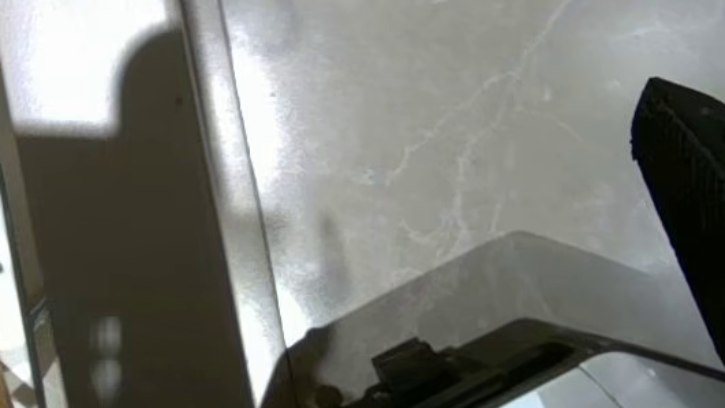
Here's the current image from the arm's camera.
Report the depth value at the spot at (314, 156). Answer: Approx. 87.4 cm.
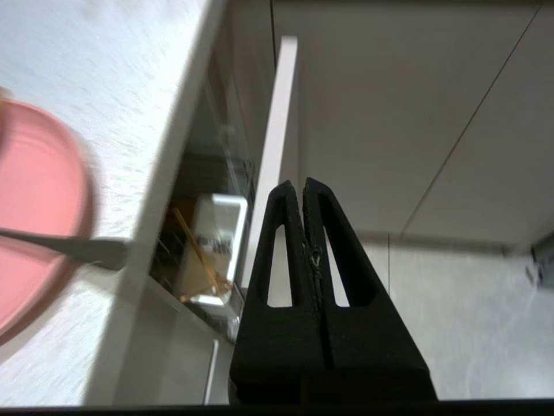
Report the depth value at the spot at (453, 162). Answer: Approx. 72.2 cm.
